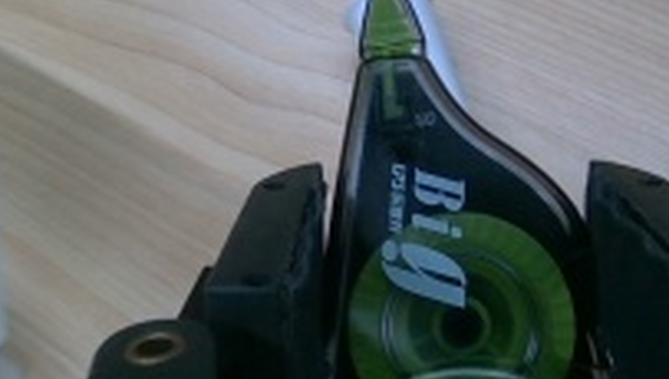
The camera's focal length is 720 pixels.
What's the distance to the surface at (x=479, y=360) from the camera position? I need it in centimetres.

8.7

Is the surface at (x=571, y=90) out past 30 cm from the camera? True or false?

False.

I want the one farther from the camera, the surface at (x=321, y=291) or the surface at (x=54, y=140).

surface at (x=54, y=140)

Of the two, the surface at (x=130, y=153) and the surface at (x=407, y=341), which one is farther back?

surface at (x=130, y=153)

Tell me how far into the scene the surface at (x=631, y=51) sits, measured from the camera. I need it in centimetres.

20.4

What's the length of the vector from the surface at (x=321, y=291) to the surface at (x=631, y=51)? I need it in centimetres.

15.4

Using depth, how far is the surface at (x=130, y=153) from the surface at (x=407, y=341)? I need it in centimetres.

14.8

